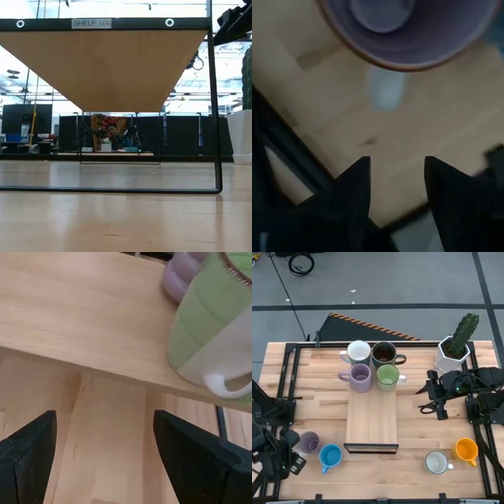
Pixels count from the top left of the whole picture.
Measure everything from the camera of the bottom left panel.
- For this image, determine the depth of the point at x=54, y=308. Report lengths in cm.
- 23 centimetres
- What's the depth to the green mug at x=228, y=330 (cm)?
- 16 centimetres
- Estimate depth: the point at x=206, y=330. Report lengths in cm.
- 17 centimetres
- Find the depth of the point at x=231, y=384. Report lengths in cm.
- 24 centimetres
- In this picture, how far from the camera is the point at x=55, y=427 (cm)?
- 9 centimetres
